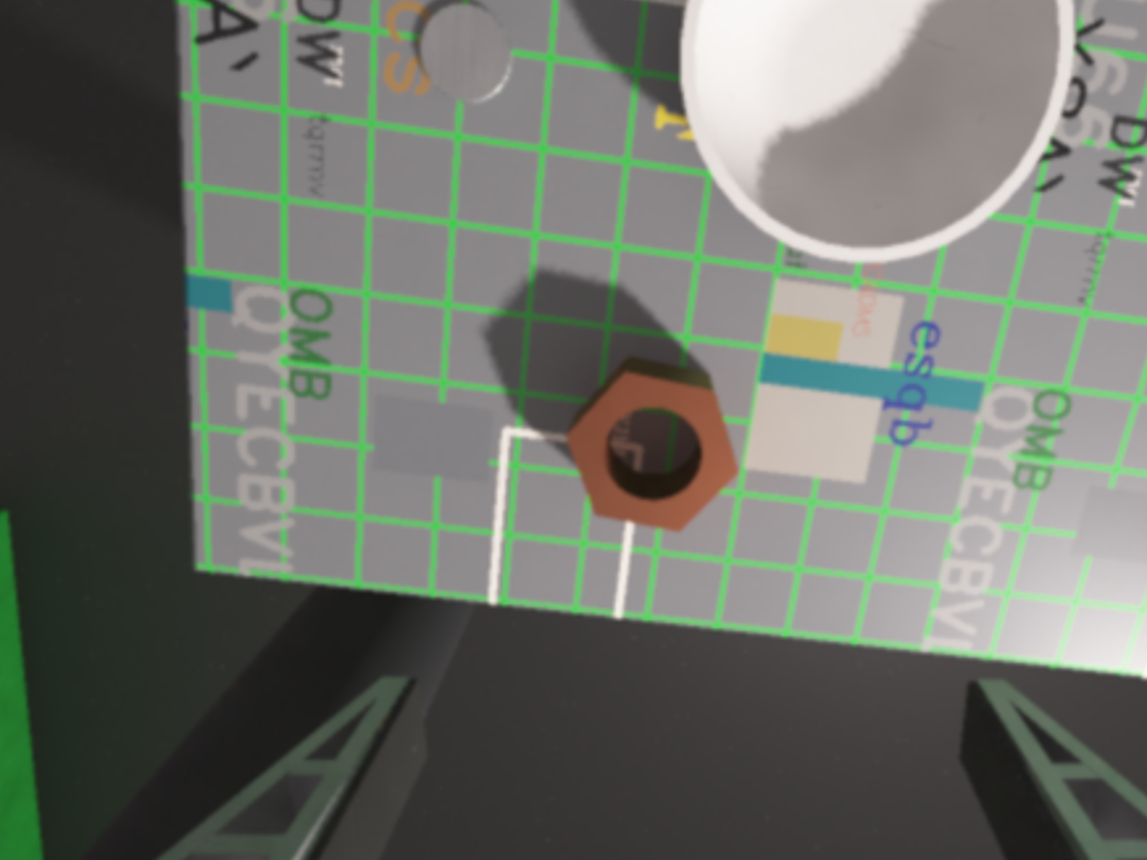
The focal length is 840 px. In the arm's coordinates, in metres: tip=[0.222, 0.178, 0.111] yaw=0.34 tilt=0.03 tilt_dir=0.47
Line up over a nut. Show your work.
Nut: pixel (640, 487)
Spot straight below the gripper: (679, 443)
Gap right in the image: about -0.011 m
Gap up in the image: about -0.008 m
Image right, in the arm's axes = (cos(yaw), sin(yaw)) = (cos(0.34), sin(0.34)) = (0.943, 0.333)
Image up, in the arm's axes = (-sin(yaw), cos(yaw)) = (-0.333, 0.943)
Move = gap right * image right + gap up * image up = -0.011 * (0.943, 0.333) + (-0.008) * (-0.333, 0.943) = (-0.008, -0.011) m
New position = tip + move = (0.222, 0.178) + (-0.008, -0.011) = (0.214, 0.167) m
Distance to move = sqrt((-0.008)^2 + (-0.011)^2) = 0.014 m
Lined up already (within 0.02 m)? 0.014 < 0.02, so yes
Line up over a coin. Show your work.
Coin: pixel (466, 53)
Spot straight below the gripper: (679, 443)
Gap right in the image: about -0.050 m
Gap up in the image: about 0.098 m
Image right, in the arm's axes = (cos(yaw), sin(yaw)) = (cos(0.34), sin(0.34)) = (0.943, 0.333)
Image up, in the arm's axes = (-sin(yaw), cos(yaw)) = (-0.333, 0.943)
Move = gap right * image right + gap up * image up = -0.050 * (0.943, 0.333) + 0.098 * (-0.333, 0.943) = (-0.080, 0.076) m
New position = tip + move = (0.222, 0.178) + (-0.080, 0.076) = (0.142, 0.254) m
Distance to move = sqrt((-0.080)^2 + 0.076^2) = 0.110 m
Lined up already (within 0.02 m)? 0.110 >= 0.02, so no
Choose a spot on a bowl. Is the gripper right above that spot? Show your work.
Bowl: pixel (874, 95)
Spot straight below the gripper: (679, 443)
Gap right in the image: about 0.047 m
Gap up in the image: about 0.089 m
Image right, in the arm's axes = (cos(yaw), sin(yaw)) = (cos(0.34), sin(0.34)) = (0.943, 0.333)
Image up, in the arm's axes = (-sin(yaw), cos(yaw)) = (-0.333, 0.943)
Move = gap right * image right + gap up * image up = 0.047 * (0.943, 0.333) + 0.089 * (-0.333, 0.943) = (0.015, 0.100) m
New position = tip + move = (0.222, 0.178) + (0.015, 0.100) = (0.237, 0.278) m
Distance to move = sqrt(0.015^2 + 0.100^2) = 0.101 m
Lined up (within 0.02 m)? 0.101 >= 0.02, so no
